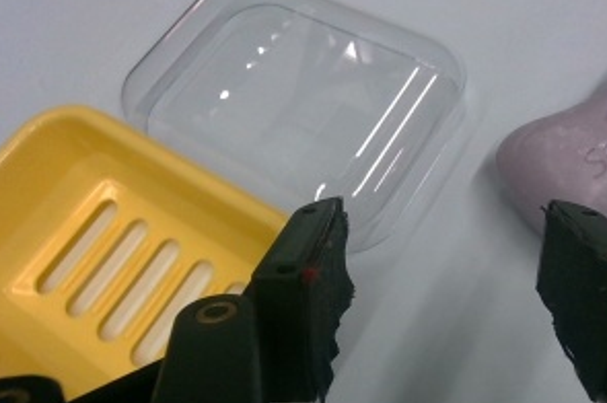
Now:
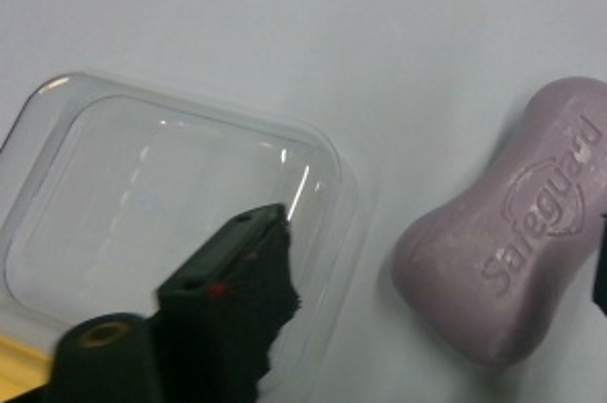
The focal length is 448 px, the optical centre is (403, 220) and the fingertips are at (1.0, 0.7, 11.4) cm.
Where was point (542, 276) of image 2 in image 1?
out of view
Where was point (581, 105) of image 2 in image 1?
out of view
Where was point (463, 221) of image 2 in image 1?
[573, 119]
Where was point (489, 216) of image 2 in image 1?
[594, 119]
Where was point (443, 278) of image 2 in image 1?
[549, 157]
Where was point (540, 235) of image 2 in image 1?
out of view
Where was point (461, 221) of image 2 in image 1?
[571, 119]
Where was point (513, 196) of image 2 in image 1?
out of view
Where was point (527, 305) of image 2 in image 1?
out of view
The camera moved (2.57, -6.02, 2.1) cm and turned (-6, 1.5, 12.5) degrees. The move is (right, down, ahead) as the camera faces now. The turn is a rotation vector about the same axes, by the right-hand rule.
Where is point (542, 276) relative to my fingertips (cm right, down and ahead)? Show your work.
In image 1: out of view, so can't triangulate
Depth ≈ 12.0 cm
Right of the camera = (x − centre x) × depth / focal length = (542 − 403) × 12.0 / 448 = 3.7 cm
Down from the camera = (y − centre y) × depth / focal length = (276 − 220) × 12.0 / 448 = 1.5 cm
From the fingertips = (right, down, depth) − fingertips = (3.7, 1.5, 12.0) − (1.0, 0.7, 11.4) = (2.7, 0.8, 0.6) cm
Between the fingers? maybe
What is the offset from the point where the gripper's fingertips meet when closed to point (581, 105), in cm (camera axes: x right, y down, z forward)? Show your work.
In image 1: out of view, so can't triangulate
Depth ≈ 12.7 cm
Right of the camera = (x − centre x) × depth / focal length = (581 − 403) × 12.7 / 448 = 5.0 cm
Down from the camera = (y − centre y) × depth / focal length = (105 − 220) × 12.7 / 448 = -3.3 cm
From the fingertips = (right, down, depth) − fingertips = (5.0, -3.3, 12.7) − (1.0, 0.7, 11.4) = (4.0, -4.0, 1.3) cm
Between the fingers? no
